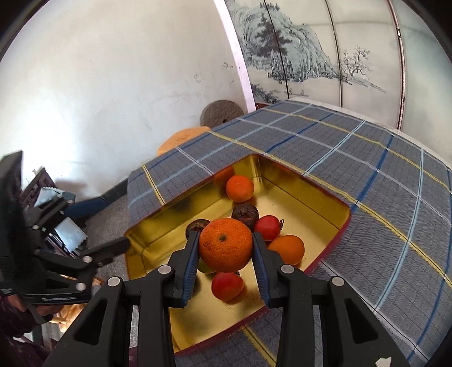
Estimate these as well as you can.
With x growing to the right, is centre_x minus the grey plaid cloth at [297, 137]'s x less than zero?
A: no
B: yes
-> B: yes
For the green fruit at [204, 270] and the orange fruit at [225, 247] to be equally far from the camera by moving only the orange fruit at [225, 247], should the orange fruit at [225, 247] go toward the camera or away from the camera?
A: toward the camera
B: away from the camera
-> B: away from the camera
